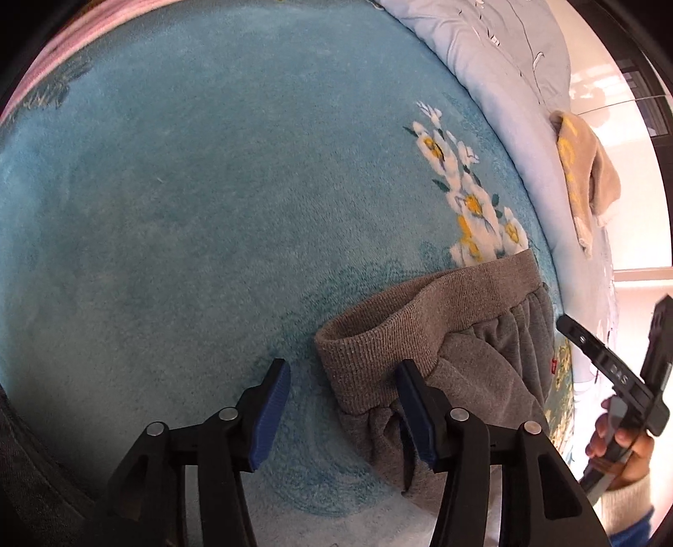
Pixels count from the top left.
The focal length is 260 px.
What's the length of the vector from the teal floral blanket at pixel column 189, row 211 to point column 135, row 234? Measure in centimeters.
3.2 centimeters.
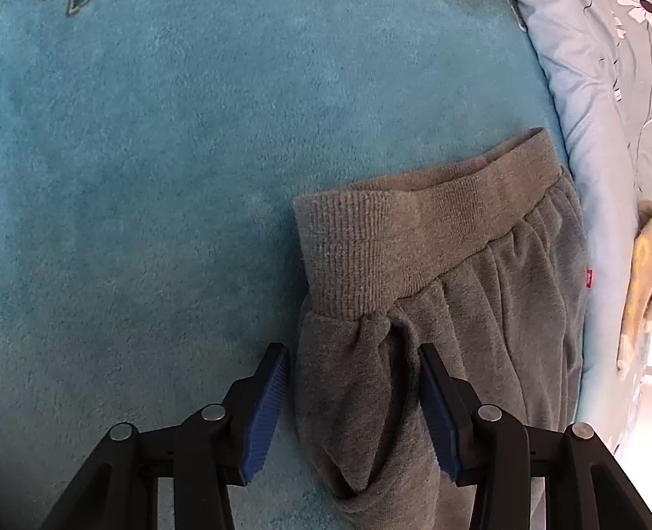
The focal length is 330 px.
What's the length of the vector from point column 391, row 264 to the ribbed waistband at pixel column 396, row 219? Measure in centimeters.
1.6 centimeters.
